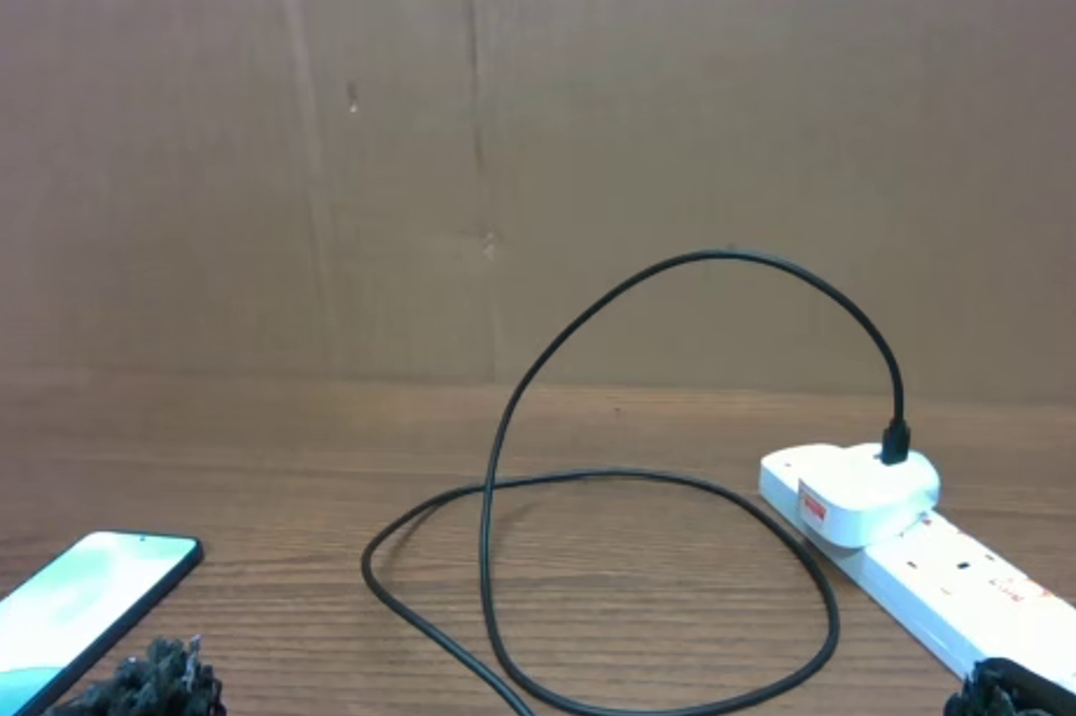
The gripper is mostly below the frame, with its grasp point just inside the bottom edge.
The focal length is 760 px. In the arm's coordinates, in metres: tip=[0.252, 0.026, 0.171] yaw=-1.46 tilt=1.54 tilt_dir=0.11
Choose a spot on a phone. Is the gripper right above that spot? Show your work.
Phone: at (3, 668)
Going straight down, the gripper lands: below the image
Error right in the image ~ -0.274 m
Error up in the image ~ 0.181 m
Image right, in the arm's axes = (cos(yaw), sin(yaw)) = (cos(-1.46), sin(-1.46)) = (0.111, -0.994)
Image up, in the arm's axes = (-sin(yaw), cos(yaw)) = (0.994, 0.111)
Move = error right * image right + error up * image up = -0.274 * (0.111, -0.994) + 0.181 * (0.994, 0.111) = (0.149, 0.292) m
Goal = tip + move = (0.252, 0.026) + (0.149, 0.292) = (0.401, 0.318) m
Length of the move = sqrt(0.149**2 + 0.292**2) = 0.328 m
Lined up (within 0.02 m)? 0.328 >= 0.02, so no
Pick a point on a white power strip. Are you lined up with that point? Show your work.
White power strip: at (972, 607)
Going straight down, the gripper lands: below the image
Error right in the image ~ 0.165 m
Error up in the image ~ 0.199 m
Image right, in the arm's axes = (cos(yaw), sin(yaw)) = (cos(-1.46), sin(-1.46)) = (0.111, -0.994)
Image up, in the arm's axes = (-sin(yaw), cos(yaw)) = (0.994, 0.111)
Move = error right * image right + error up * image up = 0.165 * (0.111, -0.994) + 0.199 * (0.994, 0.111) = (0.216, -0.142) m
Goal = tip + move = (0.252, 0.026) + (0.216, -0.142) = (0.468, -0.116) m
Length of the move = sqrt(0.216**2 + (-0.142)**2) = 0.258 m
Lined up (within 0.02 m)? 0.258 >= 0.02, so no
